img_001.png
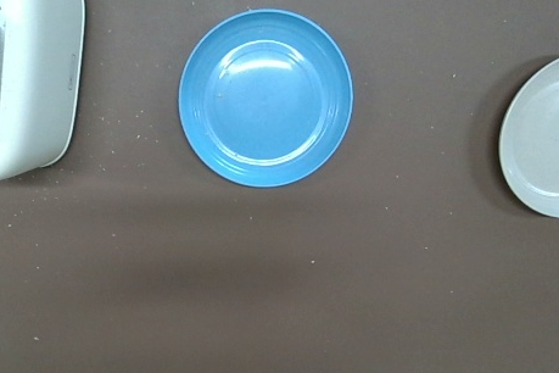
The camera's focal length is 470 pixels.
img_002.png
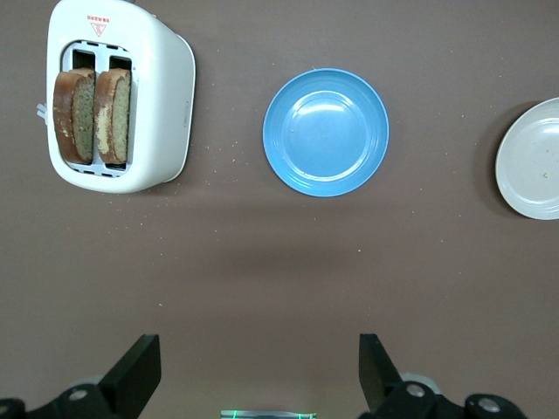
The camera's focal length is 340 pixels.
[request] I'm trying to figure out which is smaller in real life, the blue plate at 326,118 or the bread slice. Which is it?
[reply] The bread slice.
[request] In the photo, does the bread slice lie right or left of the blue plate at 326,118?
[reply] Left.
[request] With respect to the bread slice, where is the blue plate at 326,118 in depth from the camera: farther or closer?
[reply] Farther.
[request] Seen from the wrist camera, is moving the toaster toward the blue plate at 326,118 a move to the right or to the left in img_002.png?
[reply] Right.
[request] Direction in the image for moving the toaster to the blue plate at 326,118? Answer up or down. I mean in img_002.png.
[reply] Down.
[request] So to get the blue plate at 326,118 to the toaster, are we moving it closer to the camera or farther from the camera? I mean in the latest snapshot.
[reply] Closer.
